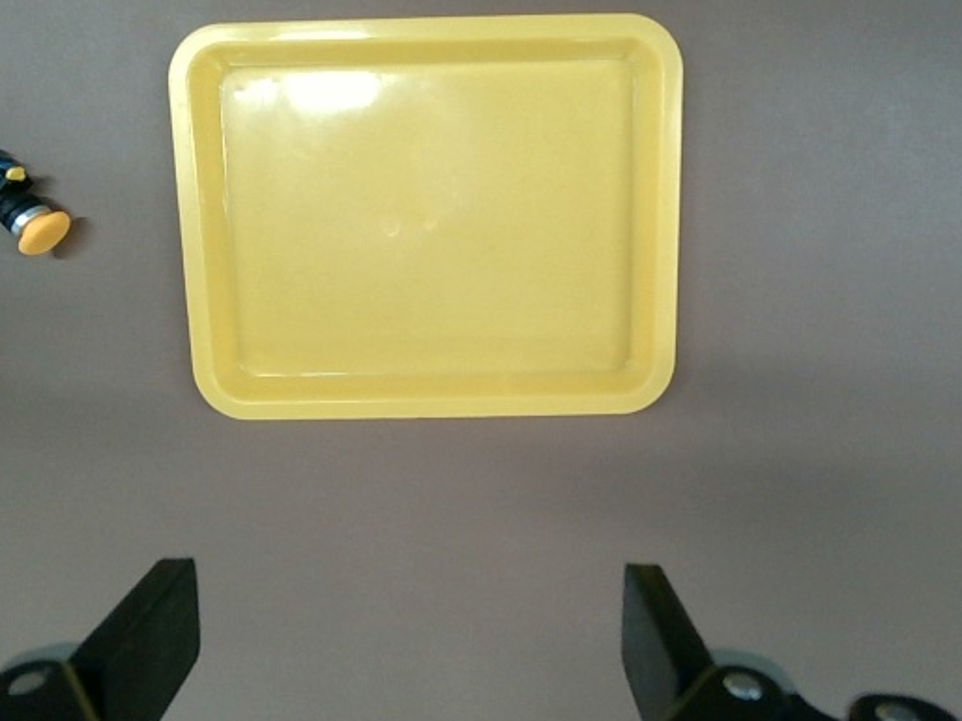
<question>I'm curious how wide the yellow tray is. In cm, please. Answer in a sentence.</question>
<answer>The span of the yellow tray from edge to edge is 33.1 cm.</answer>
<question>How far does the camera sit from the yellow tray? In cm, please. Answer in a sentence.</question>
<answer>The camera sees the yellow tray at a depth of 50.8 cm.</answer>
